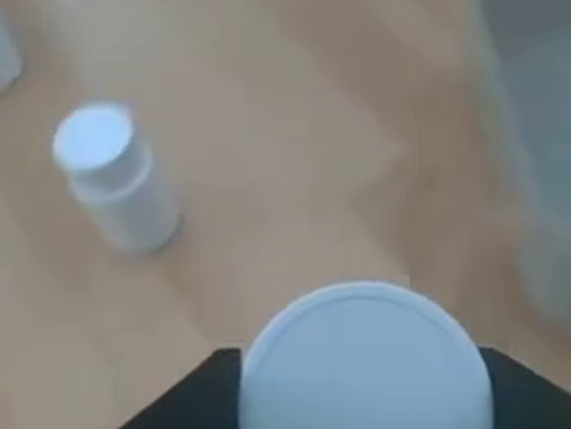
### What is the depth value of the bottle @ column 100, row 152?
28.4 cm.

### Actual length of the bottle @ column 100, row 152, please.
7.5 cm.

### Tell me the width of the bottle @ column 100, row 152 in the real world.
3.6 cm.

